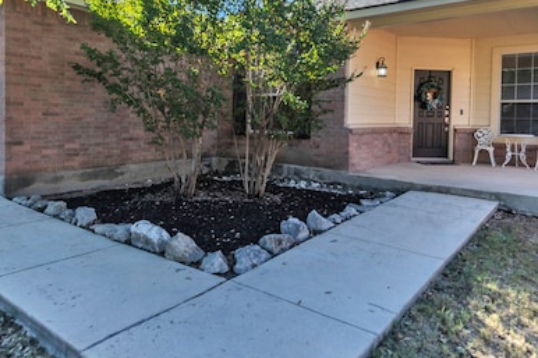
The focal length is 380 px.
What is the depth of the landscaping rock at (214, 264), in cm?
338.5
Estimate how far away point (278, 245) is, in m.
3.873
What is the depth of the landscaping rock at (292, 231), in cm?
427.3
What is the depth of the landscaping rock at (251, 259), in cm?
351.7
